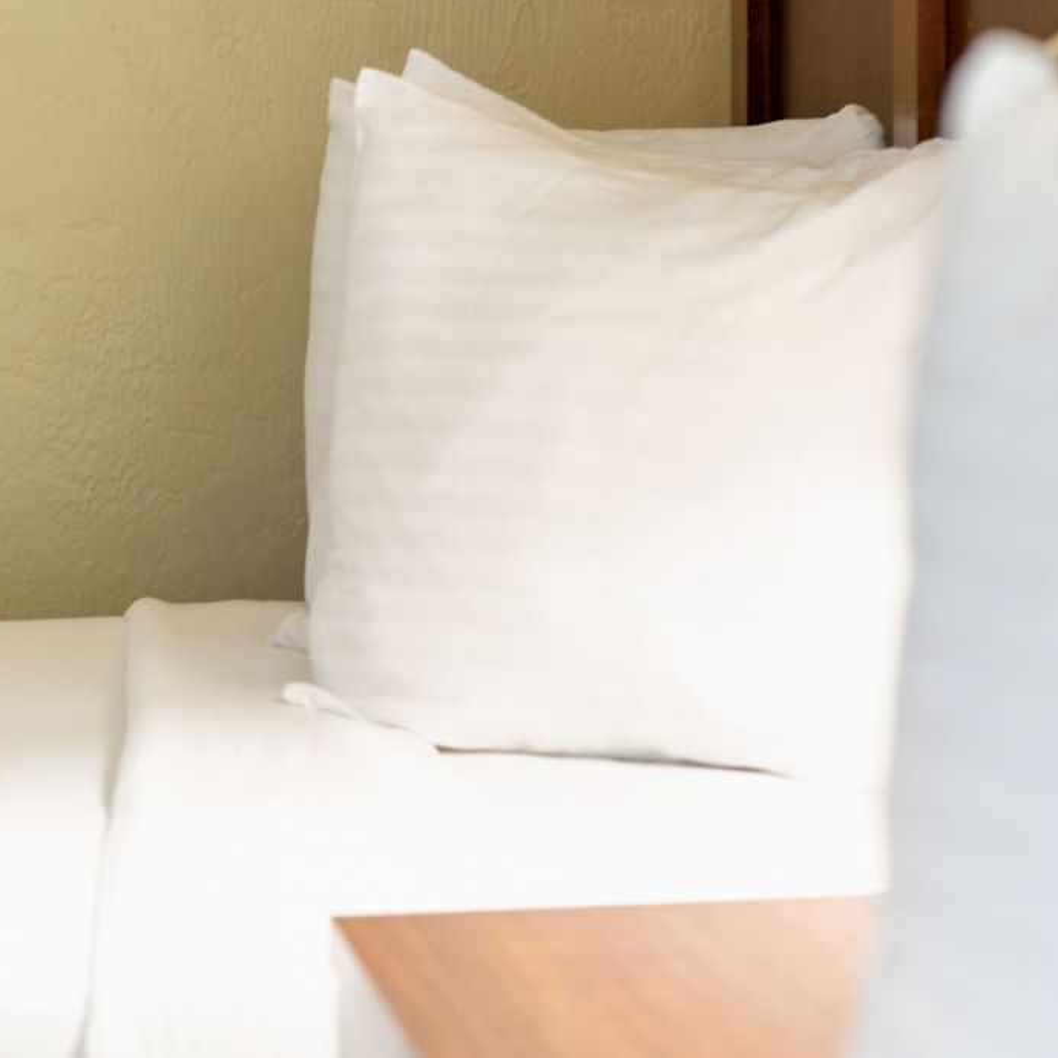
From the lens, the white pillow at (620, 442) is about 8.0 ft away.
